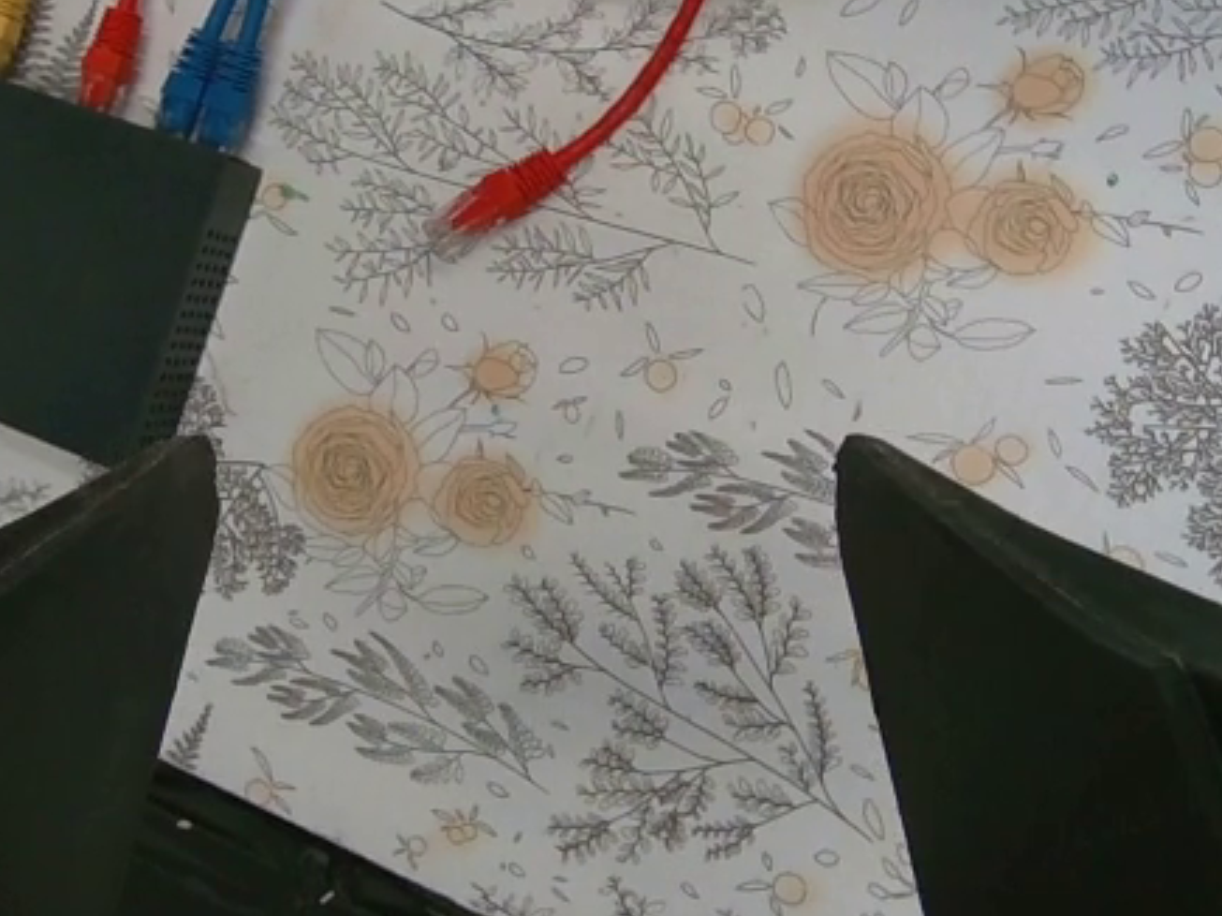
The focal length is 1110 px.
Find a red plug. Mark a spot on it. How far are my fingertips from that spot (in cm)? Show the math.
Where the fingertips would meet: pixel (521, 463), depth ≈ 14.9 cm
Red plug: pixel (110, 63), depth ≈ 34.0 cm
Ahead = object depth − fingertip depth = 34.0 − 14.9 = 19.1 cm
Right of the fingertips ≈ -12.9 cm
Down from the fingertips ≈ -9.9 cm
Total distance = √(ahead² + right² + down²) = √(19.1² + (-12.9)² + (-9.9)²) = 25.1 cm
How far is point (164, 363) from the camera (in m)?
0.33
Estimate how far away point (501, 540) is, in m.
0.33
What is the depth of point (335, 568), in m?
0.34
